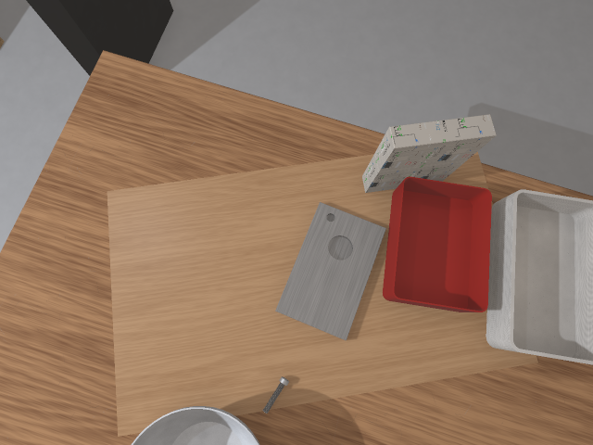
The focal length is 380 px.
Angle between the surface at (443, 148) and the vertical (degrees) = 0
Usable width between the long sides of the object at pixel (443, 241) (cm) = 12.2
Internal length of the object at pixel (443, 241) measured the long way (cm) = 16.8
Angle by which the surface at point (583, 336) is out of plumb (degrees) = 0
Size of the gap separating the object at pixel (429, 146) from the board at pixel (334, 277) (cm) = 4.3
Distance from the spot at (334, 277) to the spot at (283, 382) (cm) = 15.6
